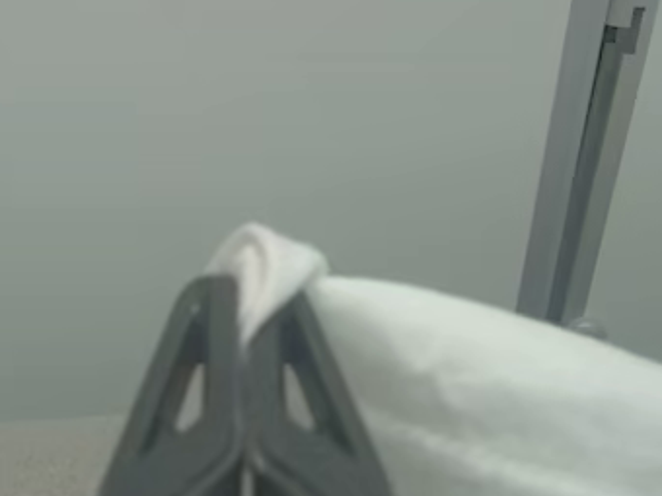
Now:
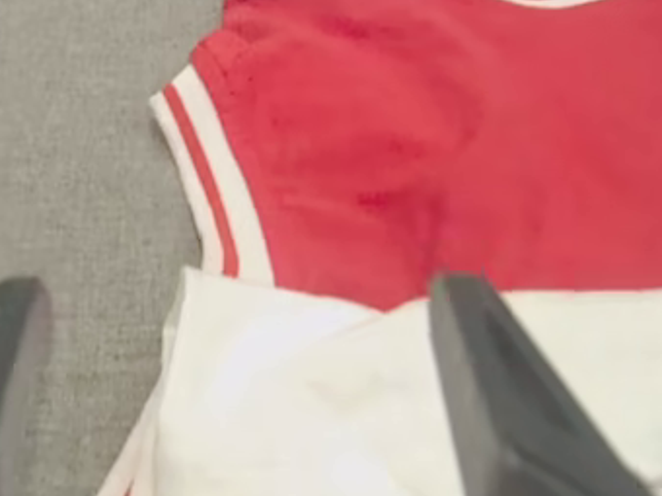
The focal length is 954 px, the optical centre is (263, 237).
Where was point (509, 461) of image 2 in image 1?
moved
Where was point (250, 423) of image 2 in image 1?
out of view
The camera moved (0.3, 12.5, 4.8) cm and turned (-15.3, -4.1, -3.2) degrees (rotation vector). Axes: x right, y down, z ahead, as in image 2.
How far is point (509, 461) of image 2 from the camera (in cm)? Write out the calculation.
Same point in image 1: it moved, so can't triangulate
Depth: about 8.2 cm
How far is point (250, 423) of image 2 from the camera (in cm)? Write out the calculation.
Same point in image 1: out of view, so can't triangulate
Depth: about 15.6 cm
